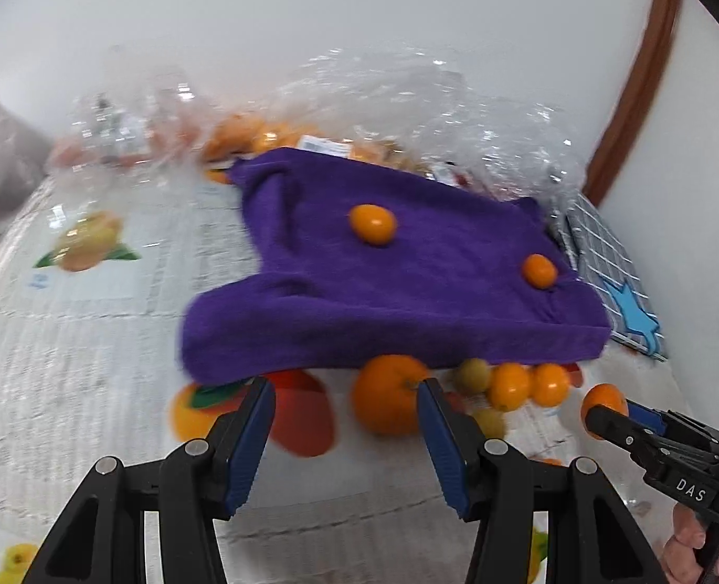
1. What's the distance between the surface at 479,322 and the surface at 350,209? I need it in centimeters.
Looks like 17 cm.
2. Tell me the distance between the camera and the surface at 515,342. I need it in centimeters.
21 cm from the camera.
3. How far does the camera sit from the surface at 479,322? I need it in centimeters.
Close to 19 cm.
